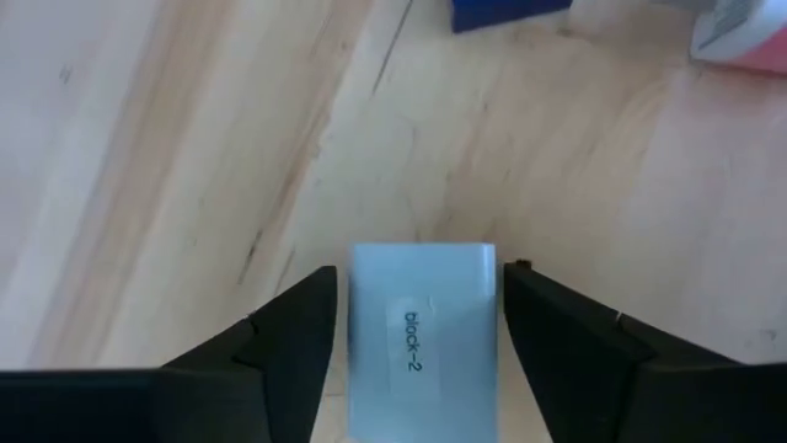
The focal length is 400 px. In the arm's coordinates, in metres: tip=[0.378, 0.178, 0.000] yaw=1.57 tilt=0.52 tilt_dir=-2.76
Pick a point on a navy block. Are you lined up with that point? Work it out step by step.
Navy block: at (465, 22)
Going straight down, the gripper lands at: (431, 289)
Offset right in the image ≈ 0.011 m
Offset up in the image ≈ 0.077 m
Image right, in the arm's axes = (cos(yaw), sin(yaw)) = (cos(1.57), sin(1.57)) = (0.001, 1.000)
Image up, in the arm's axes = (-sin(yaw), cos(yaw)) = (-1.000, 0.001)
Move = offset right · image right + offset up · image up = 0.011 · (0.001, 1.000) + 0.077 · (-1.000, 0.001) = (-0.077, 0.011) m
Target = tip + move = (0.378, 0.178) + (-0.077, 0.011) = (0.301, 0.189) m
Distance to move = √((-0.077)² + 0.011²) = 0.078 m
Lined up (within 0.02 m)? 0.078 ≥ 0.02, so no
